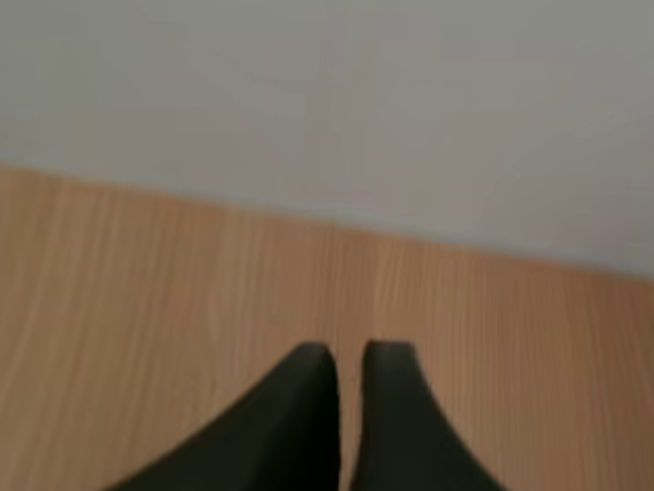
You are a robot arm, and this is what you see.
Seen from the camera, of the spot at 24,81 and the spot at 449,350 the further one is the spot at 449,350.
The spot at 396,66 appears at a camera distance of 34.2 centimetres.
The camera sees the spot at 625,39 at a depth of 31.1 centimetres.
